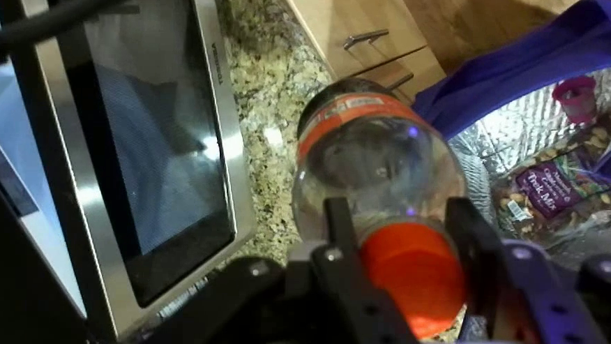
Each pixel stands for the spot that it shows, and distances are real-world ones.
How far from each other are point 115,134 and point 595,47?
40.7 centimetres

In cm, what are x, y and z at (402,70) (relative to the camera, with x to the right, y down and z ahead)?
(18.8, -19.8, 99.9)

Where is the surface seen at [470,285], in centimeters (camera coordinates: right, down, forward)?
(4.6, 3.2, 14.2)

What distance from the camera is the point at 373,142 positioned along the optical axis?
0.621 feet

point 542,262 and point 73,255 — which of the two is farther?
point 73,255

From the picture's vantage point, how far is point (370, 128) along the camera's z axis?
0.195m

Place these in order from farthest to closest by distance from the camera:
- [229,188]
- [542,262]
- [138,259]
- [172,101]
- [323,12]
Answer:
[323,12]
[229,188]
[172,101]
[138,259]
[542,262]

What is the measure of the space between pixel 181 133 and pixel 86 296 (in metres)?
0.198

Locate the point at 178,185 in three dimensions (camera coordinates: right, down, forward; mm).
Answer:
(-138, 15, 558)

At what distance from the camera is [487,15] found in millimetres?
1310

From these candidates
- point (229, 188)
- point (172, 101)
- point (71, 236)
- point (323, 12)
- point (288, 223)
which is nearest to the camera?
point (71, 236)

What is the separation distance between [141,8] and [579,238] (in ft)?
2.030

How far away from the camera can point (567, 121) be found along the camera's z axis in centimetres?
68.2

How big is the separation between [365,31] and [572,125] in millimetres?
395

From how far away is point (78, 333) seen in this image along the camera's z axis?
48.6 cm

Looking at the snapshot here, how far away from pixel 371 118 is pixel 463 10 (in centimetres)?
125.8

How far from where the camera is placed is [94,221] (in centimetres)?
43.6

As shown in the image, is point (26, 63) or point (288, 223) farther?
point (288, 223)

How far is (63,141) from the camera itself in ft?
1.353

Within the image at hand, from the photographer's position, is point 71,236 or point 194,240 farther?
point 194,240

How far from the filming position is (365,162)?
185 mm

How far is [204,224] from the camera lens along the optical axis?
1.946 ft

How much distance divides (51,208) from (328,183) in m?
0.401
